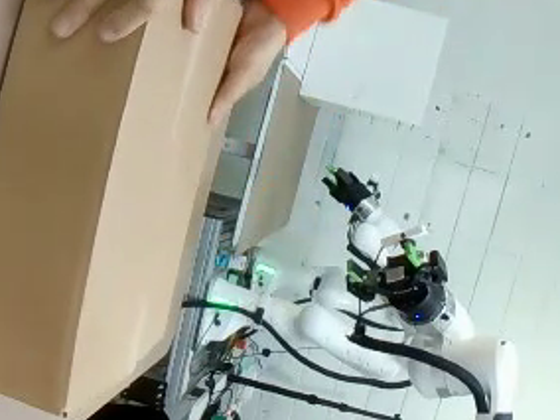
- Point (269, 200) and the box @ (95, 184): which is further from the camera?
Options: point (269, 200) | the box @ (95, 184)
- point (269, 200)
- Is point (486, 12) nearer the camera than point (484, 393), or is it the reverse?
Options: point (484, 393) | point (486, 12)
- point (484, 393)
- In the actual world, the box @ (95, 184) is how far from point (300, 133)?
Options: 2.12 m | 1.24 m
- 2.12 m
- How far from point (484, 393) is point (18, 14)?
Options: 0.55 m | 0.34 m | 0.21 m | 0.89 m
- 0.89 m
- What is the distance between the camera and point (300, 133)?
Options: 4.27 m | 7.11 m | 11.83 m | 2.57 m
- 2.57 m
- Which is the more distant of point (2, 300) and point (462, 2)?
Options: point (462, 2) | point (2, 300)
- point (462, 2)
